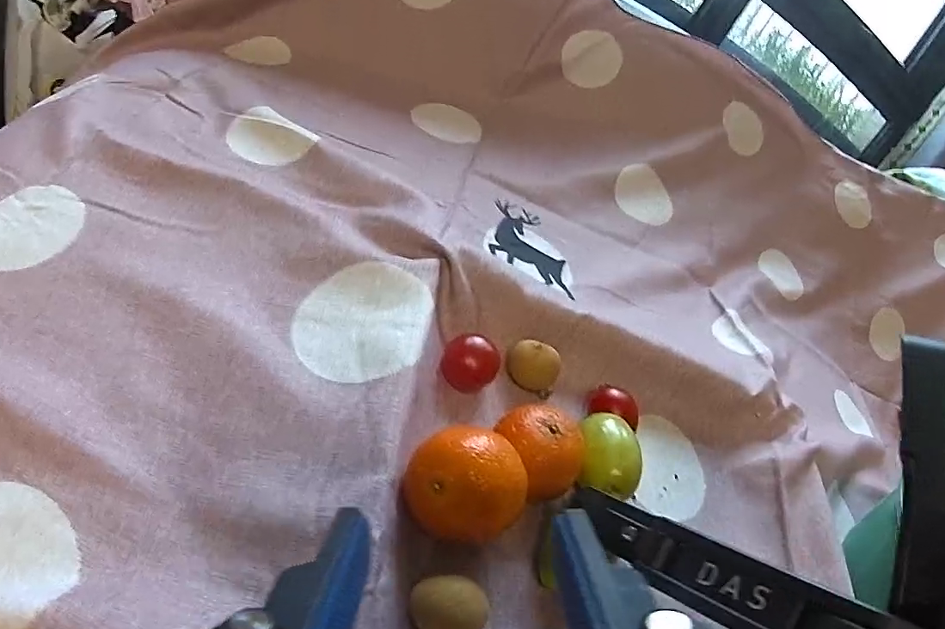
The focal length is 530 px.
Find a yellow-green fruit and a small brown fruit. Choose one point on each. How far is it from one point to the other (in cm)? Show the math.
Yellow-green fruit: pixel (611, 451), depth ≈ 23.0 cm
Small brown fruit: pixel (533, 362), depth ≈ 26.2 cm
Offset across the image ≈ 5.2 cm
Depth offset = 26.2 - 23.0 = 3.2 cm
Straight-line distance = sqrt(offset across the image^2 + depth offset^2) = sqrt(5.2^2 + 3.2^2) = 6.1 cm
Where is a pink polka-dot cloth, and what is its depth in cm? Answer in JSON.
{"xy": [142, 362], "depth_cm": 18.5}
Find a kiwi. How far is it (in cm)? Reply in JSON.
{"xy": [451, 609], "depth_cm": 16.3}
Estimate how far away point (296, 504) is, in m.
0.164
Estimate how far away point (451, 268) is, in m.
0.257
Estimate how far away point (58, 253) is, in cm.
18.9
